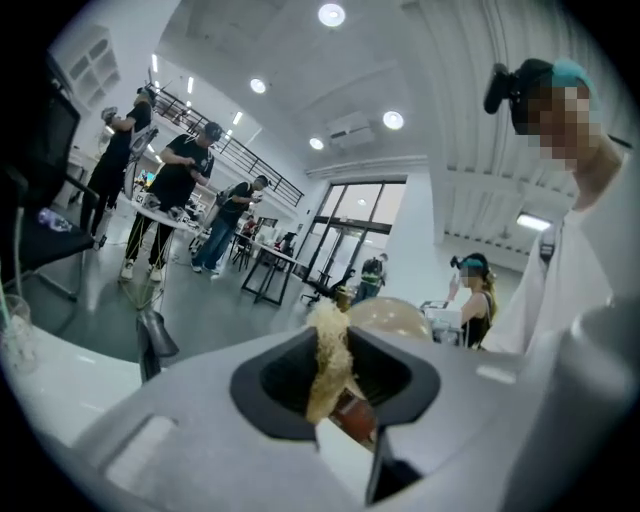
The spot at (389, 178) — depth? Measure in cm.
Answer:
about 499.9 centimeters
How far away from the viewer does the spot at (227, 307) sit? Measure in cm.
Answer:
about 145.0 centimeters
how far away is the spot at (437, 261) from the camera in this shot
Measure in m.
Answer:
about 3.180 meters
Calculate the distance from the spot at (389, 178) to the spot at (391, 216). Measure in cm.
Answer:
about 157.7 centimeters
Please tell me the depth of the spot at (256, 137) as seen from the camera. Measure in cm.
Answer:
about 531.5 centimeters
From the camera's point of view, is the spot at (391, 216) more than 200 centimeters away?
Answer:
yes
